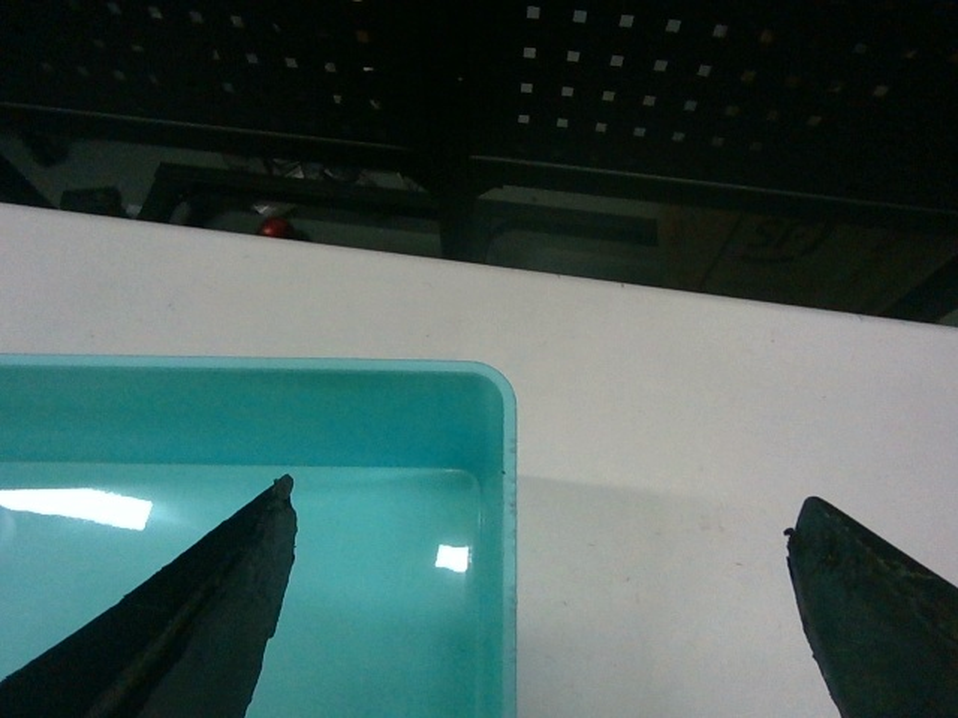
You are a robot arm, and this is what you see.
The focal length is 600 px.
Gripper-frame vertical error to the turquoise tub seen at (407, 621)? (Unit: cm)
You'd move 14.1 centimetres down.

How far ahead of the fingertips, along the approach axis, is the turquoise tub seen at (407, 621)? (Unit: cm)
Estimated 8.4 centimetres.

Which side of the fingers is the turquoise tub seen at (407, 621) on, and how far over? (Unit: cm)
Approximately 4.4 centimetres left.

